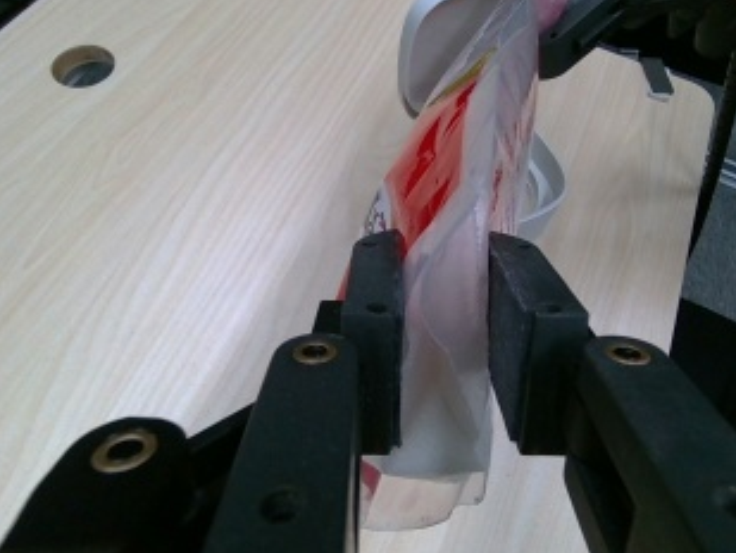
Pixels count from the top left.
further back: pixel <322, 370> or pixel <72, 253> = pixel <72, 253>
pixel <534, 465> z-depth (metres) = 0.32
pixel <134, 439> camera range (metres) = 0.06
